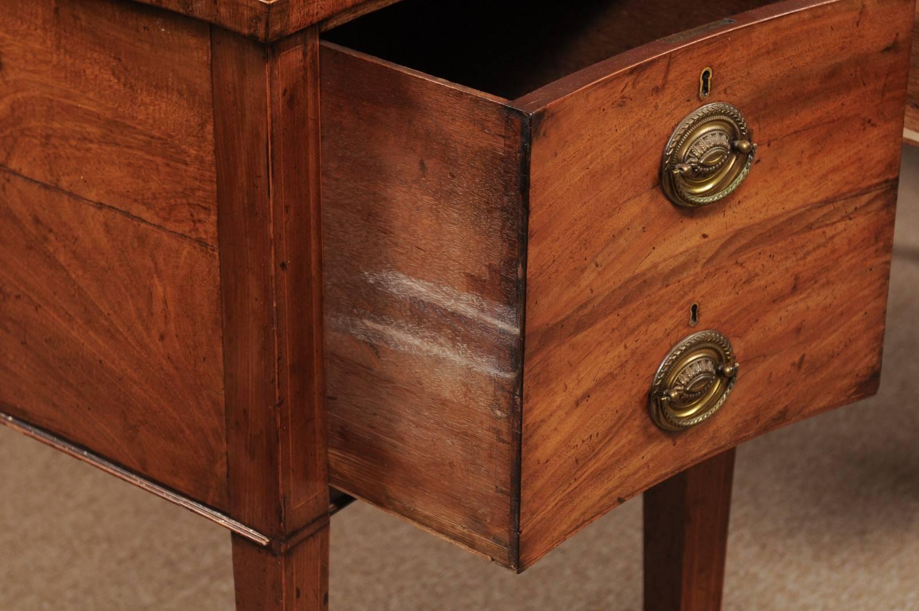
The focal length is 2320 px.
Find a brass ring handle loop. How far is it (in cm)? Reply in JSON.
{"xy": [707, 156], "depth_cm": 148.0}
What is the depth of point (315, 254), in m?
1.488
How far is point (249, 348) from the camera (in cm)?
149.1
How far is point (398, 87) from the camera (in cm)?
140.8
